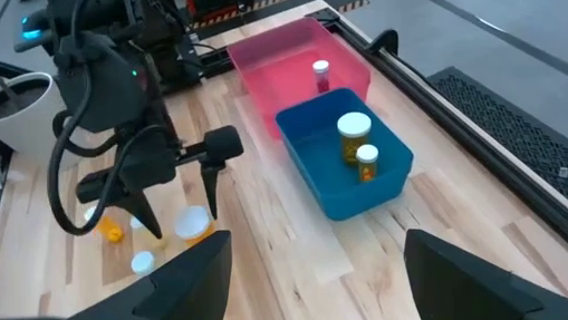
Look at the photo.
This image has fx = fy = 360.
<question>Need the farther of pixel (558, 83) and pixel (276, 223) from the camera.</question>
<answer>pixel (558, 83)</answer>
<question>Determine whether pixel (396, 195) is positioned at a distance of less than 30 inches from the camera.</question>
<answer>Yes.</answer>
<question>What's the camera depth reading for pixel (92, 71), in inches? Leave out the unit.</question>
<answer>11.4</answer>
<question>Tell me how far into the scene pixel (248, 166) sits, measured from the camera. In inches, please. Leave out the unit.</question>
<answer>22.9</answer>
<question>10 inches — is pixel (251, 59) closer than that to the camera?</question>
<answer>No.</answer>
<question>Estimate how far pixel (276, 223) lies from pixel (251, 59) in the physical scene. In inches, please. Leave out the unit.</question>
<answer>17.5</answer>
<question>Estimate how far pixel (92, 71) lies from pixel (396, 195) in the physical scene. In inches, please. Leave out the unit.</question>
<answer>15.0</answer>
